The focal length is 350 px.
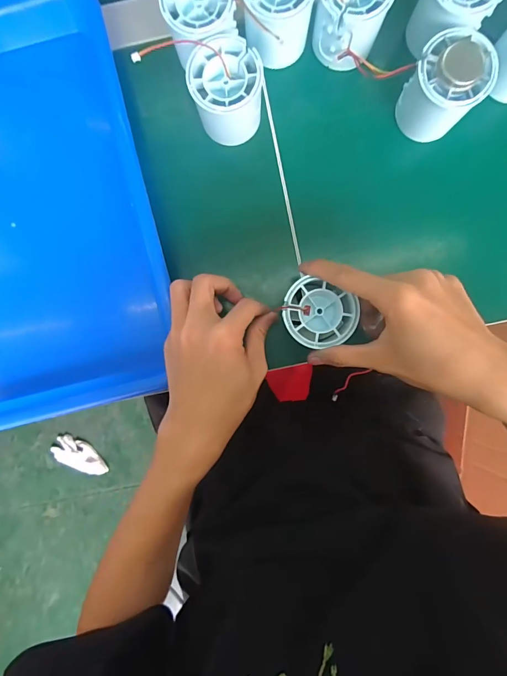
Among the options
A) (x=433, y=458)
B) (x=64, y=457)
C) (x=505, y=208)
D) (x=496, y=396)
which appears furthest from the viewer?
(x=64, y=457)

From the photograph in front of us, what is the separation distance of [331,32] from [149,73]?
0.158 m

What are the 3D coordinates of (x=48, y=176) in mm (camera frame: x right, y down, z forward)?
(-234, -184, 404)

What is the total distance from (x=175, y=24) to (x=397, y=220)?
0.251 meters

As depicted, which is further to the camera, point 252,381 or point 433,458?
point 433,458

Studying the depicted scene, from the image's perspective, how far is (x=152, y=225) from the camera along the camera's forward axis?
0.287 m

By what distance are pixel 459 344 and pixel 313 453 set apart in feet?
0.649

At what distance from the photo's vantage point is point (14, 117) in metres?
0.353

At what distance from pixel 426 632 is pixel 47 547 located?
1209 mm

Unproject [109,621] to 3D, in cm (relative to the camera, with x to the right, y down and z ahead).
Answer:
(-11.3, 22.3, 27.9)

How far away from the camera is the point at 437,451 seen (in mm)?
410

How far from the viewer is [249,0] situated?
25.5cm

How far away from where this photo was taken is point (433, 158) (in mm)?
335

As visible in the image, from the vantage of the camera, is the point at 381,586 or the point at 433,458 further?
the point at 433,458

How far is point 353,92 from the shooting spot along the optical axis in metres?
0.331

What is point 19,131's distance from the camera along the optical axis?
0.363 m

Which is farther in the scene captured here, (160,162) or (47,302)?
(47,302)

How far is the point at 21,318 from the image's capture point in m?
0.407

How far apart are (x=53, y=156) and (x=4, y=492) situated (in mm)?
1050

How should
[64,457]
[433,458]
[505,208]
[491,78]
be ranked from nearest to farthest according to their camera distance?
[491,78] → [505,208] → [433,458] → [64,457]

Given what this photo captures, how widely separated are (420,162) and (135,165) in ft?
0.862

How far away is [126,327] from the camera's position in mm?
505

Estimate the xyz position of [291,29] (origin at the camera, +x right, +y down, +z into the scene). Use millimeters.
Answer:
(29, -233, 268)
